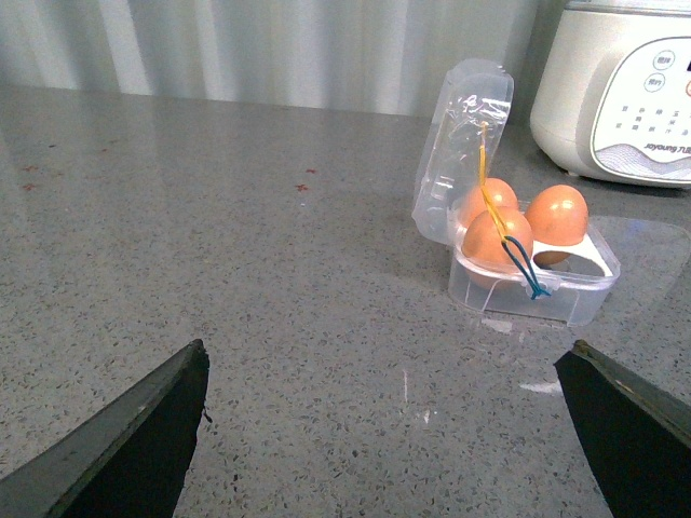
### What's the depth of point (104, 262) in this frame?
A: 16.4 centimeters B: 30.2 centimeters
B

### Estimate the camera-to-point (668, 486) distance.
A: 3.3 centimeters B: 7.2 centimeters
B

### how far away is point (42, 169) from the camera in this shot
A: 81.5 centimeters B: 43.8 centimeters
B

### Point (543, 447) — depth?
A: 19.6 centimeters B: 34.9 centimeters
A

